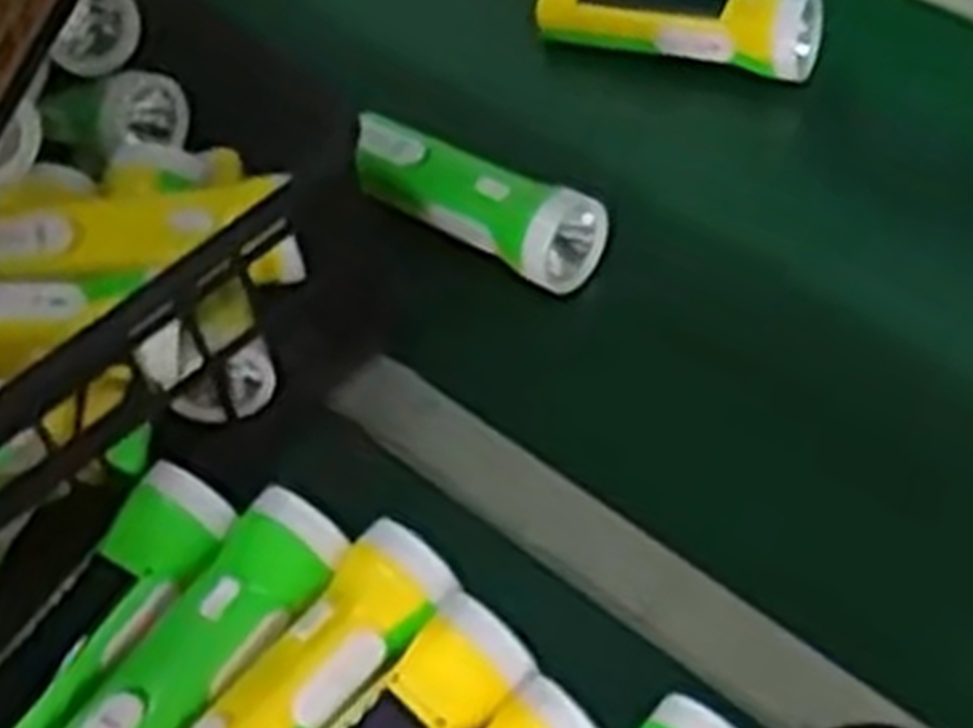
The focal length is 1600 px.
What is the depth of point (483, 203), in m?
0.848
